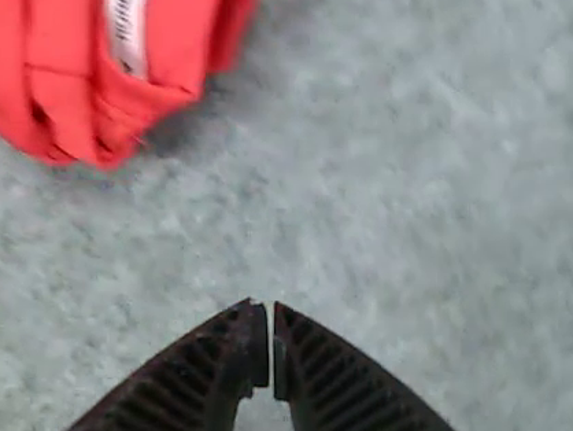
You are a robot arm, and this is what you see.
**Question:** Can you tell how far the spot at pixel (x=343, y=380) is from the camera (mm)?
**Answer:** 107 mm

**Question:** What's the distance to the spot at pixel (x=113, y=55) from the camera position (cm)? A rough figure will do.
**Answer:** 18 cm

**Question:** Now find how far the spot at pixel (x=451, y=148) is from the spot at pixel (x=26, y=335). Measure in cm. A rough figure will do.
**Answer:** 17 cm

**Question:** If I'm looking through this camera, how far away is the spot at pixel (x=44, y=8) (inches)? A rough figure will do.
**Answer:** 7 in

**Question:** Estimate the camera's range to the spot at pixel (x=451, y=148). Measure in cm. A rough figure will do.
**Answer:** 23 cm

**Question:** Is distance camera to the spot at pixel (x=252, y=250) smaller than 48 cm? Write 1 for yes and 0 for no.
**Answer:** 1

